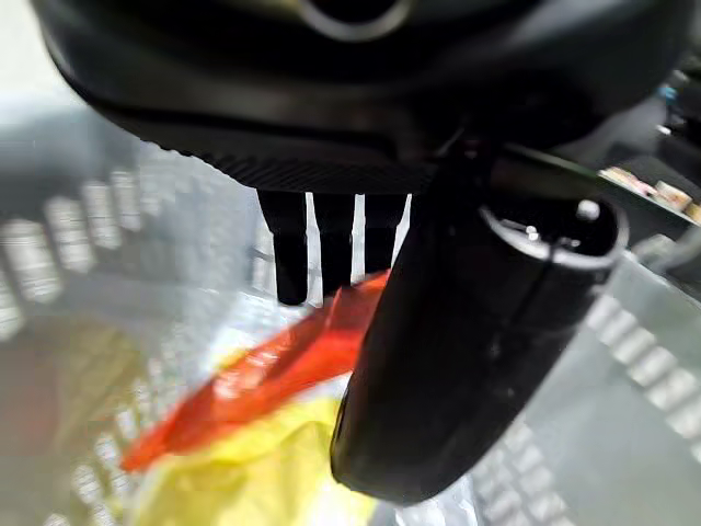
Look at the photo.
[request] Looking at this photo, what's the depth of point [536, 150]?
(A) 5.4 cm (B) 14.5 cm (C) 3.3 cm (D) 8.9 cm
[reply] A
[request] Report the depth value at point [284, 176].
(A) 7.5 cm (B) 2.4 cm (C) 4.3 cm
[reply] A
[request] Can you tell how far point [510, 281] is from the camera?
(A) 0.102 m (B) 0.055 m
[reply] B
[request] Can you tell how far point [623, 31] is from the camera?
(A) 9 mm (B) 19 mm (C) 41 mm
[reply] C
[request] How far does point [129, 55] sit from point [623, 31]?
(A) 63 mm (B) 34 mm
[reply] A
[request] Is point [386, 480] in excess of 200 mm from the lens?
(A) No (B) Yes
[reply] A
